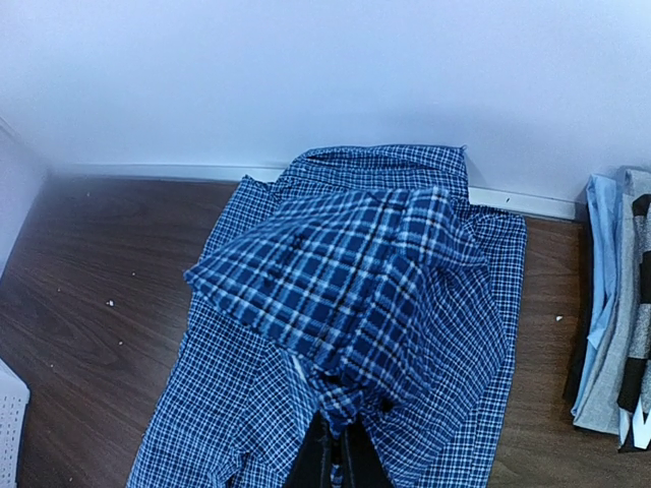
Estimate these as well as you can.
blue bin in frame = false
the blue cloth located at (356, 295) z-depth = 3.7 inches
